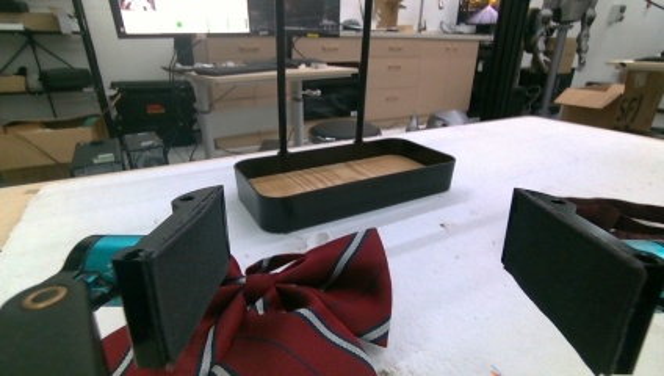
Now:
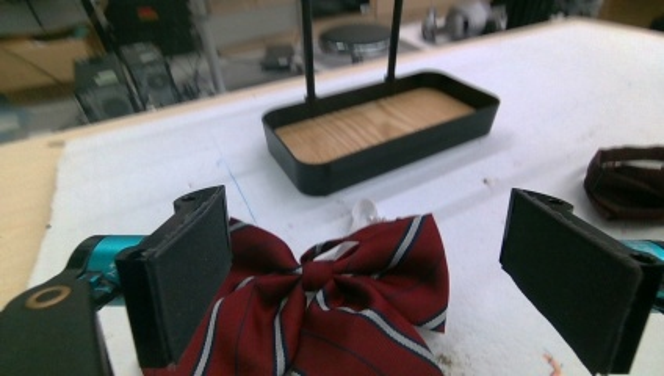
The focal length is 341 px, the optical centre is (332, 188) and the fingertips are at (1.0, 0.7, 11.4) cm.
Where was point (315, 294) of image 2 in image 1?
[255, 301]
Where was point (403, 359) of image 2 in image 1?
[336, 357]
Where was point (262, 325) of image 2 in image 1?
[196, 334]
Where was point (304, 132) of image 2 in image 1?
[274, 182]
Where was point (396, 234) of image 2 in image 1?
[340, 246]
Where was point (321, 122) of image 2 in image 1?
[291, 175]
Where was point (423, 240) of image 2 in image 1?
[366, 250]
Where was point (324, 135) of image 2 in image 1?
[293, 184]
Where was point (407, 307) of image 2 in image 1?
[349, 318]
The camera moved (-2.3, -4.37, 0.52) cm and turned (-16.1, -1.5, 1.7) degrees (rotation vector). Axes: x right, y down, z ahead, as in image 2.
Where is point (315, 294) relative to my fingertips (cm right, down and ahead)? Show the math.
In image 1: (255, 301)
Lens distortion: small
Corrected for the turn = (255, 301) rotated by (16.1, 1.5, -1.7) degrees = (270, 203)
Disparity in y = 203 - 294 = -91 px
Pixels from centre = 203 - 188 = 15 px
Depth = (focal length * move down - pixels from centre * move ahead) / disparity = (341 * (-4.37) - 15 * 0.52) / (-91) = (-1490.17 - 7.8) / (-91) = -1497.97 / (-91) = 16.5 cm
Right of the camera = (x - centre x) * depth / focal length = (315 - 332) * 16.5 / 341 = -0.8 cm
Down from the camera = (y - centre y) * depth / focal length = (294 - 188) * 16.5 / 341 = 5.1 cm
From the fingertips = (right, down, depth) - fingertips = (-0.8, 5.1, 16.5) - (1.0, 0.7, 11.4) = (-1.8, 4.4, 5.1) cm
Is that point where the fingertips would close? no
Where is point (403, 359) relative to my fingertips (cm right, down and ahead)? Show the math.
In image 1: (336, 357)
Lens distortion: small
Corrected for the turn = (336, 357) rotated by (16.1, 1.5, -1.7) degrees = (347, 250)
Disparity in y = 250 - 359 = -109 px
Pixels from centre = 250 - 188 = 62 px
Depth = (focal length * move down - pixels from centre * move ahead) / disparity = (341 * (-4.37) - 62 * 0.52) / (-109) = (-1490.17 - 32.24) / (-109) = -1522.41 / (-109) = 14.0 cm
Right of the camera = (x - centre x) * depth / focal length = (403 - 332) * 14.0 / 341 = 2.9 cm
Down from the camera = (y - centre y) * depth / focal length = (359 - 188) * 14.0 / 341 = 7.0 cm
From the fingertips = (right, down, depth) - fingertips = (2.9, 7.0, 14.0) - (1.0, 0.7, 11.4) = (1.9, 6.3, 2.6) cm
Is that point where the fingertips would close? no
